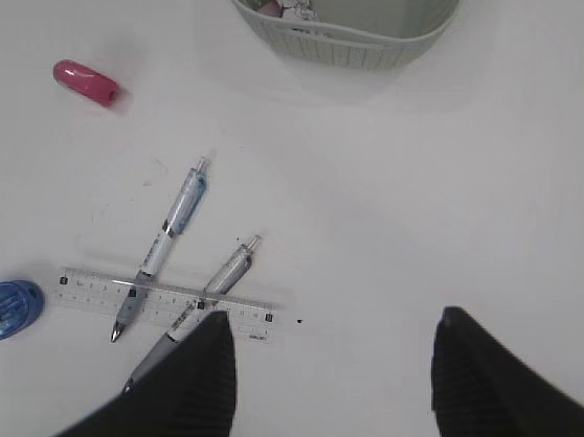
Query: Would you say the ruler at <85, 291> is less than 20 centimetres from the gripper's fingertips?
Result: no
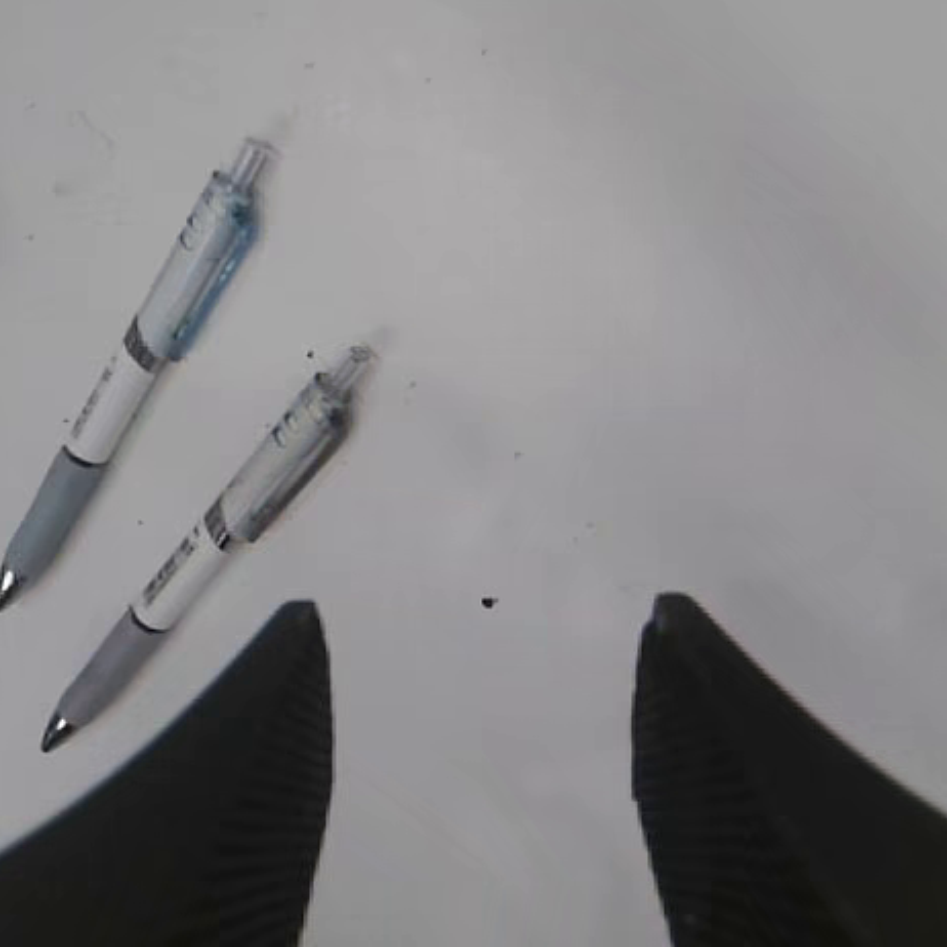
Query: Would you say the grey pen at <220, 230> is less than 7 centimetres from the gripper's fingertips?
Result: no
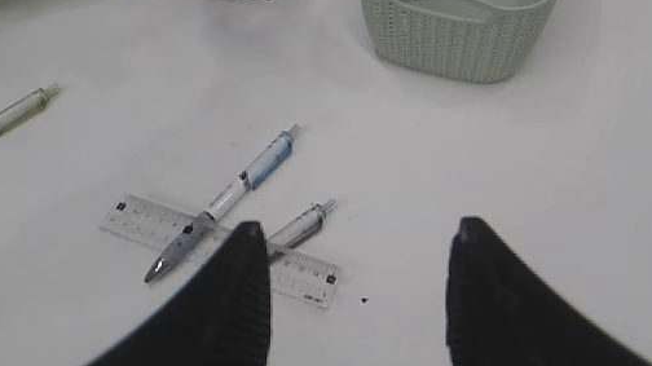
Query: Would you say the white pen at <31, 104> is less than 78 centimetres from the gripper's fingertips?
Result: yes
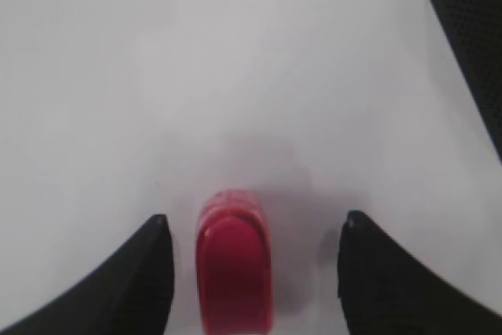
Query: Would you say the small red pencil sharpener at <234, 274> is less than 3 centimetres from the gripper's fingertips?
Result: yes
